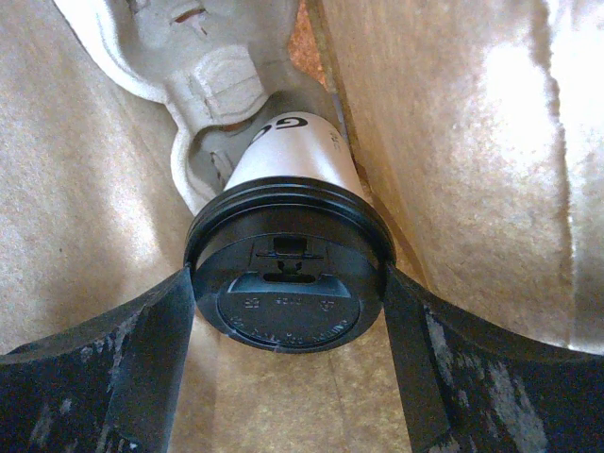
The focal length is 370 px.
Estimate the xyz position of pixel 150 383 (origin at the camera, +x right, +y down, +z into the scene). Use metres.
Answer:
(-0.042, 0.043, 0.101)

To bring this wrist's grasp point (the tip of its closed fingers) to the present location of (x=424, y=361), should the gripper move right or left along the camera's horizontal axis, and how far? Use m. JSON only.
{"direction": "right", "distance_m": 0.037}

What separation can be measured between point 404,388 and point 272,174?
0.308 ft

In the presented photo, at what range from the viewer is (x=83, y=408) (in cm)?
7.1

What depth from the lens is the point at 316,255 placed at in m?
0.128

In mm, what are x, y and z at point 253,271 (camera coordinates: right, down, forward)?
(-18, 15, 133)

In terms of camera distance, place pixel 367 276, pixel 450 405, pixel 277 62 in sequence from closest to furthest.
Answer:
pixel 450 405 → pixel 367 276 → pixel 277 62

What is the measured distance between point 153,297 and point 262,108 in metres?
0.179

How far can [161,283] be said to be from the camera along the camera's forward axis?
126 millimetres

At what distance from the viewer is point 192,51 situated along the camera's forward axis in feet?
0.734

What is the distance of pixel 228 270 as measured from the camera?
0.134 m

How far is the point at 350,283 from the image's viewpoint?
0.134 metres

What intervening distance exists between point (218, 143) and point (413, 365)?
0.205 m

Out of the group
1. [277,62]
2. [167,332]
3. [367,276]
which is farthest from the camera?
[277,62]

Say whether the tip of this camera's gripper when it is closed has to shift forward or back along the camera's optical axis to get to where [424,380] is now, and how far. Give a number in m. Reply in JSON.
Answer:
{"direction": "back", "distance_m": 0.052}

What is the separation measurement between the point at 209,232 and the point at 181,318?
0.032m

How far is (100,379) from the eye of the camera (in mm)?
77

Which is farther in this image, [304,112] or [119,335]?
[304,112]

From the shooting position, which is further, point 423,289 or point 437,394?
point 423,289

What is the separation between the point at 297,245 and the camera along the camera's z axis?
129 mm

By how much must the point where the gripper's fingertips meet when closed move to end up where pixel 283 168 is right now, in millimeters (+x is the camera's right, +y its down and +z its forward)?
(-3, -45, 9)

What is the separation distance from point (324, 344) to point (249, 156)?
0.099 metres

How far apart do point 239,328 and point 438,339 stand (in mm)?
91

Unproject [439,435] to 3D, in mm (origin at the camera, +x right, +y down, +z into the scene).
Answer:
(32, 49, 87)

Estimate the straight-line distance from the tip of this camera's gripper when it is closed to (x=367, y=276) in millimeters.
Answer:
32

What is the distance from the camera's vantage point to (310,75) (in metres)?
0.249

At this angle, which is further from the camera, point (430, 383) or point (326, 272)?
point (326, 272)
